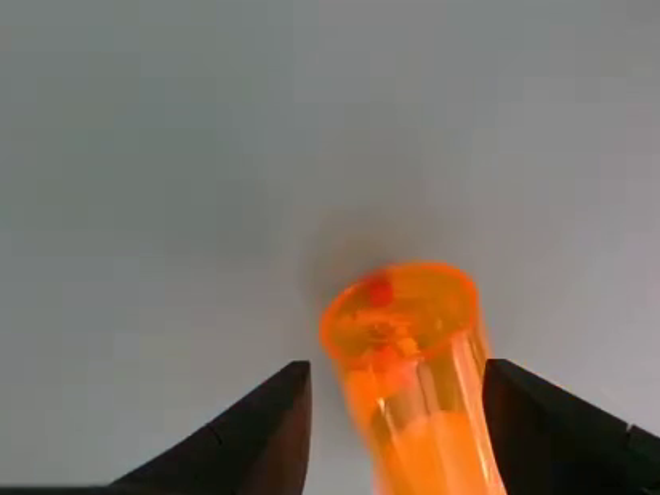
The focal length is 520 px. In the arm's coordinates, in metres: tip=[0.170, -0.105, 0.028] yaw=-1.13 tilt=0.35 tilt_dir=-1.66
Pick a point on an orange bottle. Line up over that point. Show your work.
Orange bottle: pixel (412, 393)
Where the gripper would land: (353, 311)
Gap right in the picture ≈ 0.010 m
Gap up in the picture ≈ -0.016 m
Picture right, in the arm's axes = (cos(yaw), sin(yaw)) = (cos(-1.13), sin(-1.13)) = (0.427, -0.904)
Picture up, in the arm's axes = (-sin(yaw), cos(yaw)) = (0.904, 0.427)
Move = gap right × picture right + gap up × picture up = 0.010 × (0.427, -0.904) + (-0.016) × (0.904, 0.427) = (-0.010, -0.016) m
New position = tip + move = (0.170, -0.105) + (-0.010, -0.016) = (0.160, -0.121) m
Length of the move = √((-0.010)² + (-0.016)²) = 0.019 m
Lined up before moving (within 0.02 m)? 0.019 < 0.02, so yes
